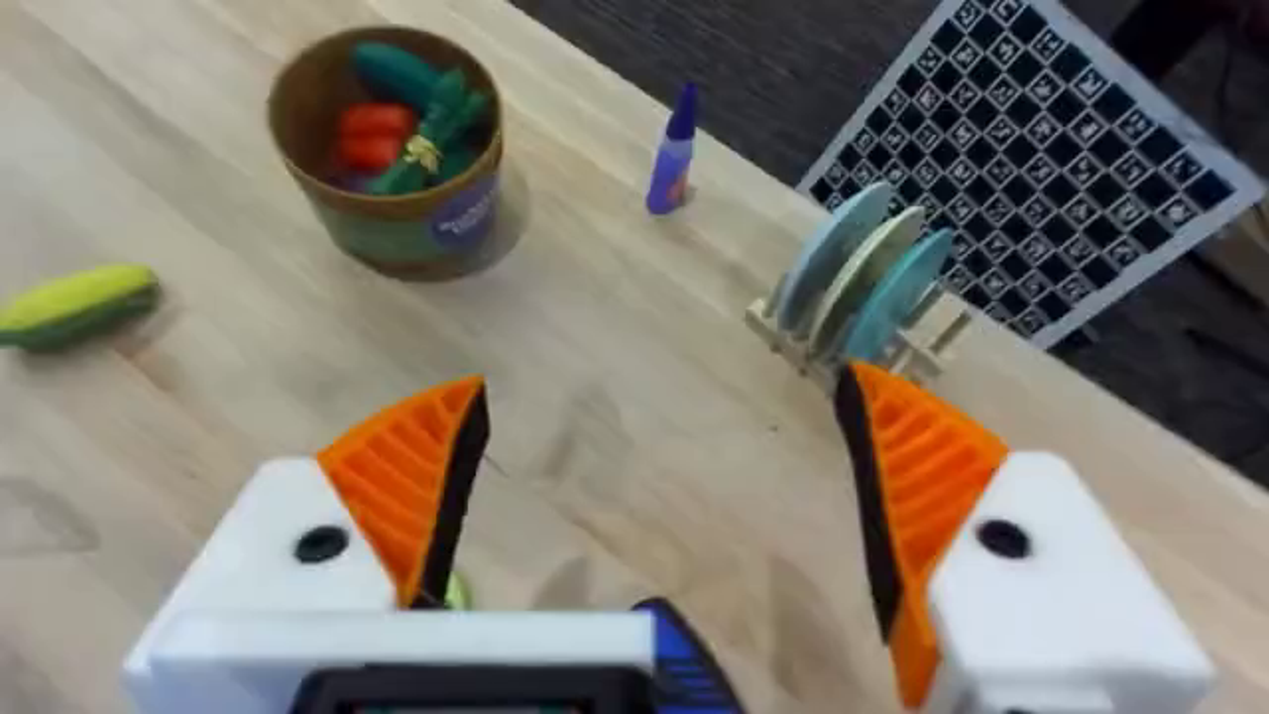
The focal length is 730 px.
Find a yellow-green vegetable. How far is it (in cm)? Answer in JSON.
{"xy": [82, 308], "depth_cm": 44.0}
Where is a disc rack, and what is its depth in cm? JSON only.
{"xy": [861, 278], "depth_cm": 43.6}
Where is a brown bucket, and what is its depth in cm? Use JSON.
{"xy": [397, 209], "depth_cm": 42.9}
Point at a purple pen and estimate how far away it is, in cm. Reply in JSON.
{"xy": [675, 147], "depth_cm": 50.5}
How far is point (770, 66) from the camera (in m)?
2.041
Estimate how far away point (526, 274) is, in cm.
52.1
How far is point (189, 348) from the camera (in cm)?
46.4
